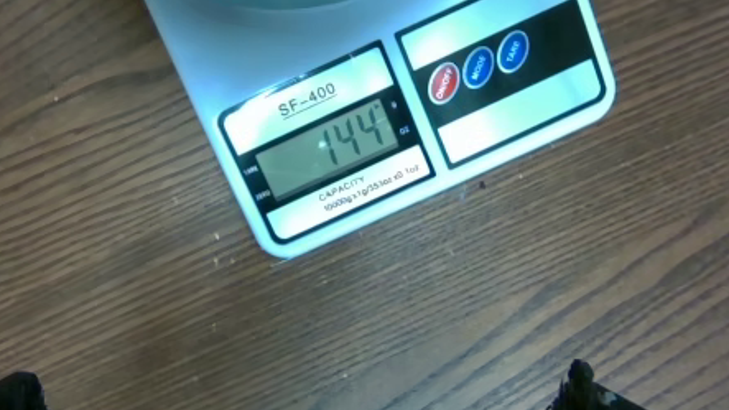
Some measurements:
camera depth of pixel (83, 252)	8.4 in
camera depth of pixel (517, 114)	8.4 in
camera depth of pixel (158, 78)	8.4 in
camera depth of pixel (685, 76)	9.3 in
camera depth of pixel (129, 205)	8.4 in
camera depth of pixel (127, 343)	8.5 in
